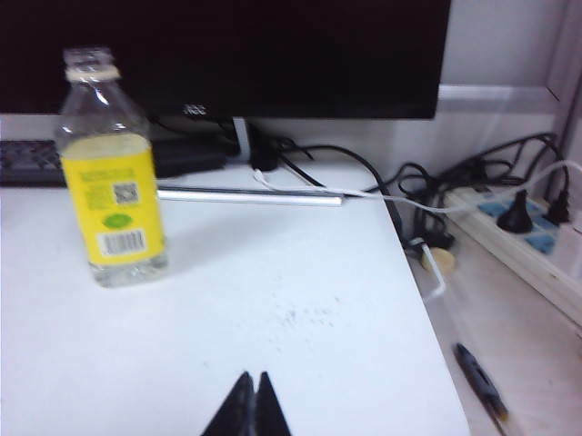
Q: How far do you reckon the bottle at pixel [107, 173] is from the white table at pixel [300, 301]? No need to be exact.
A: 16 cm.
Q: What is the distance between the camera and the white table at pixel [300, 301]? No need to be exact.
A: 31 cm.
Q: What's the physical length of the bottle at pixel [107, 173]? No need to be exact.
A: 17 cm.
